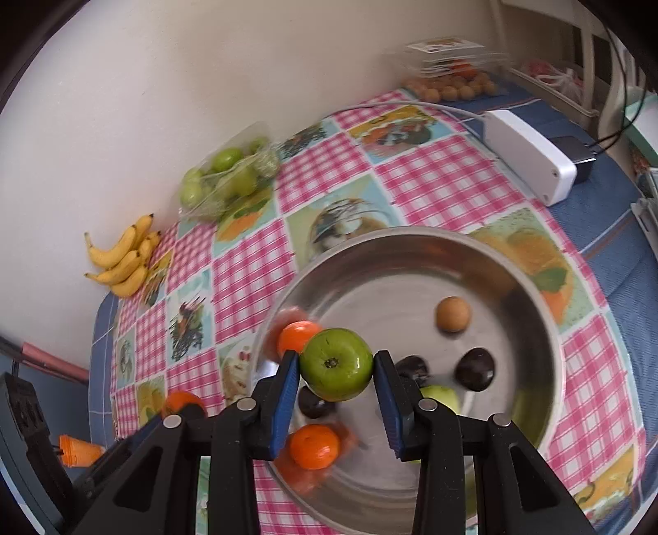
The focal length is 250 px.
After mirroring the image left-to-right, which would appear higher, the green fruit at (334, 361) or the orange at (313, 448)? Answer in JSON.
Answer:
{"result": "the green fruit"}
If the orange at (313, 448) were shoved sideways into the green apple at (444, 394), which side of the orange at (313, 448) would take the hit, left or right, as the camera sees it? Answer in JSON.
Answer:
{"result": "right"}
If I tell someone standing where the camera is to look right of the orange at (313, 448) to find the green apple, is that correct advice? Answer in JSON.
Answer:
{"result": "yes"}
